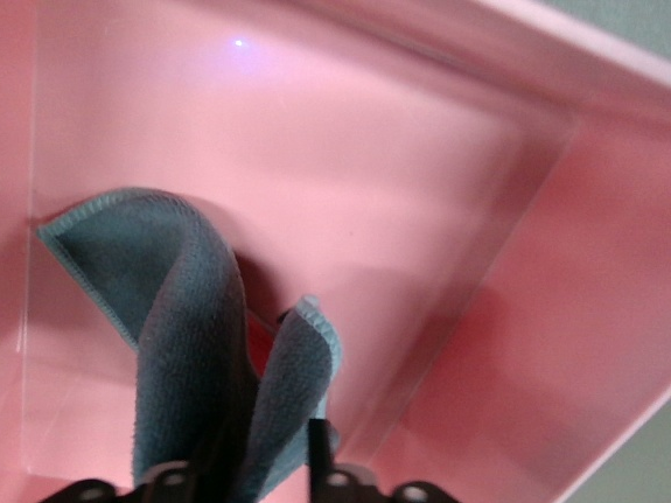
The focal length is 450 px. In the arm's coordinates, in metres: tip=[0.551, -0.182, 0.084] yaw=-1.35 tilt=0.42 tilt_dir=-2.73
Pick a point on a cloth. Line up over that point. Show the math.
Cloth: at (183, 321)
Going straight down, the gripper lands at: (268, 397)
Error right in the image ≈ -0.028 m
Error up in the image ≈ 0.042 m
Image right, in the arm's axes = (cos(yaw), sin(yaw)) = (cos(-1.35), sin(-1.35)) = (0.219, -0.976)
Image up, in the arm's axes = (-sin(yaw), cos(yaw)) = (0.976, 0.219)
Move = error right · image right + error up · image up = -0.028 · (0.219, -0.976) + 0.042 · (0.976, 0.219) = (0.035, 0.037) m
New position = tip + move = (0.551, -0.182) + (0.035, 0.037) = (0.586, -0.145) m
Length of the move = √(0.035² + 0.037²) = 0.051 m
Lined up before the move (within 0.02 m)? 0.051 ≥ 0.02, so no
